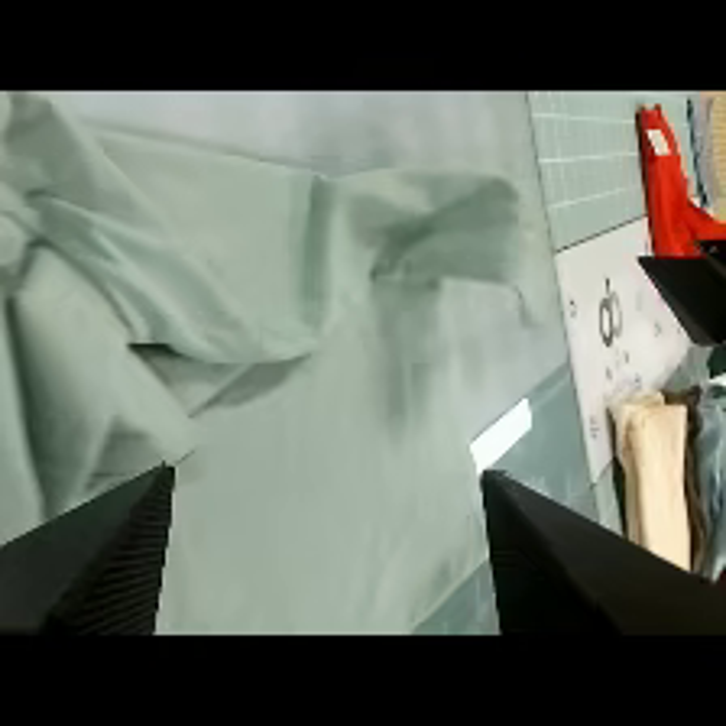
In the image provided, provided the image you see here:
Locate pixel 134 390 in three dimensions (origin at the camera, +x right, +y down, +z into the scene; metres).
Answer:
(-0.093, 0.007, 0.356)

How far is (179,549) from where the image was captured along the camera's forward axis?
376 mm

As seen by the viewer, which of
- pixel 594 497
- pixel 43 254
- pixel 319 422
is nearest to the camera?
pixel 43 254

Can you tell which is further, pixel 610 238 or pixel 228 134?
pixel 610 238

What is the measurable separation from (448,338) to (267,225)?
224 millimetres

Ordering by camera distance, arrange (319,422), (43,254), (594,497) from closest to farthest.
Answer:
(43,254)
(319,422)
(594,497)

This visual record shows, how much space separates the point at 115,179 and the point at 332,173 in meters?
0.180

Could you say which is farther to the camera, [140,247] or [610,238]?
[610,238]

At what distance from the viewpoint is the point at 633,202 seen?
3.458 feet

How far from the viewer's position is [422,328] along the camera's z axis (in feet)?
1.913

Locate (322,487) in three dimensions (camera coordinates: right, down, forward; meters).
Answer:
(-0.010, 0.068, 0.470)

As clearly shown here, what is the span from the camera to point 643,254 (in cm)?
108.2

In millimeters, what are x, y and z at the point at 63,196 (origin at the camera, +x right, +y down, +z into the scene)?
(-117, -77, 332)

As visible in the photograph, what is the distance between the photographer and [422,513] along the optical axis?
0.562 metres

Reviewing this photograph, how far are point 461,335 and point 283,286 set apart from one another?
22.7 cm

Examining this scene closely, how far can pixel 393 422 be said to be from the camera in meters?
0.541

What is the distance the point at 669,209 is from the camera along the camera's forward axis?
3.843ft

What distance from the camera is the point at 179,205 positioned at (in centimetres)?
38.6

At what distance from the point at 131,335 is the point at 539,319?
502 millimetres

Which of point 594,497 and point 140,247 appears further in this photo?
point 594,497

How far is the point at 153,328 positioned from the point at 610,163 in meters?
0.790

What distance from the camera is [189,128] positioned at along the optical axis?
39.6 cm

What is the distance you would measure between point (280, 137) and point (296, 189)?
0.031 meters
